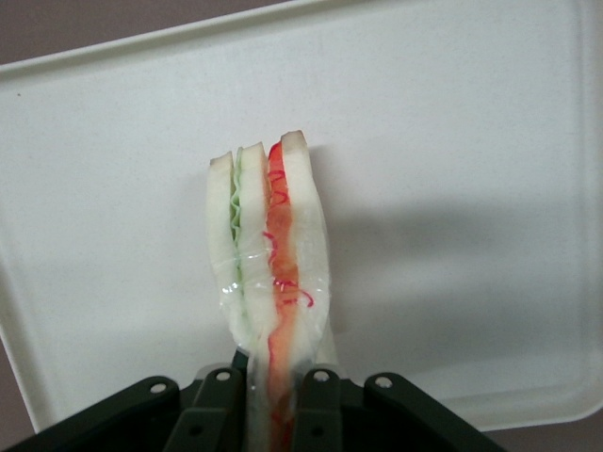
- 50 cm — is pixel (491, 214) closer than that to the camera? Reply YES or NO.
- YES
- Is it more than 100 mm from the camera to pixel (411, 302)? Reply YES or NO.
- YES
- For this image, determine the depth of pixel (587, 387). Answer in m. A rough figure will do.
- Around 0.23 m
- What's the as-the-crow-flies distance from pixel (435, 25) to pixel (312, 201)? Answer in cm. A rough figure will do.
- Around 13 cm
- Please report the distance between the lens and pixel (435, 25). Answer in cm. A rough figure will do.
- Around 20 cm
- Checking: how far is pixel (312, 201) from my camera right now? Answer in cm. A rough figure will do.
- Around 15 cm
